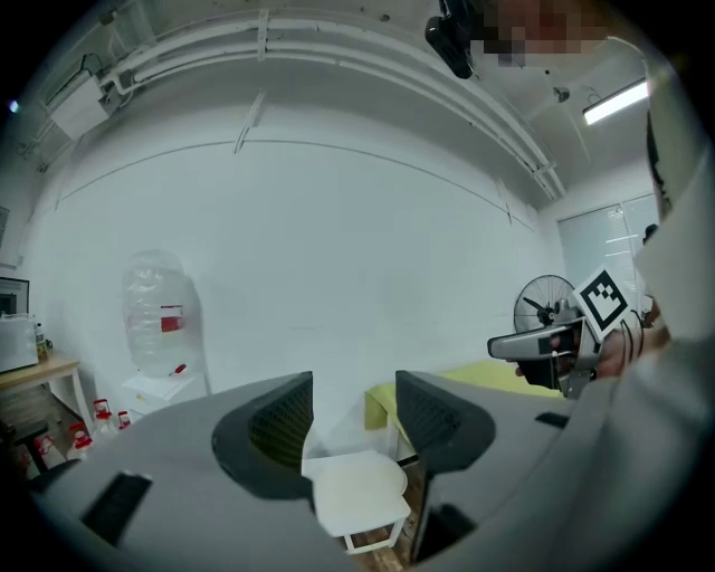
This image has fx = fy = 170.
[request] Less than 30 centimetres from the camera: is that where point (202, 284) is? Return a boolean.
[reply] False
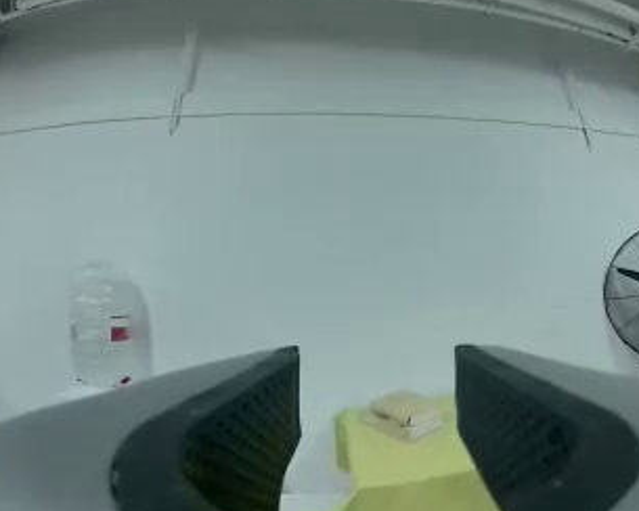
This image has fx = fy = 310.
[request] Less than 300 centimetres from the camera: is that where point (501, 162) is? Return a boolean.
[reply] True
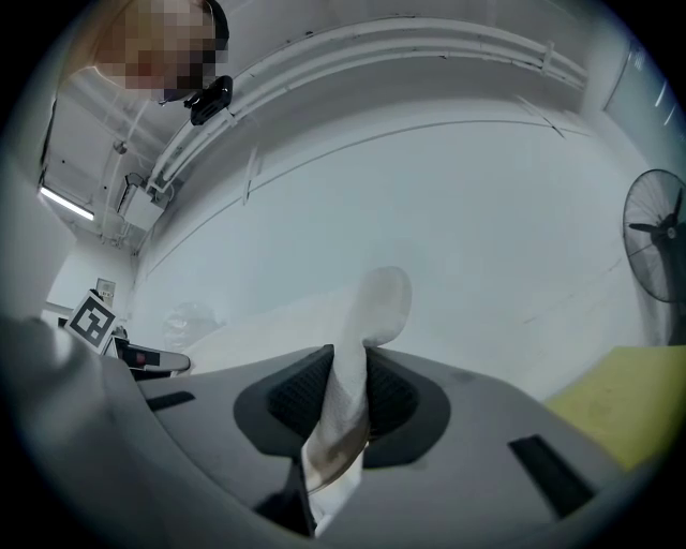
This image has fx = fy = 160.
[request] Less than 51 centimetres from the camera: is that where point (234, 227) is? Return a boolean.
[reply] False
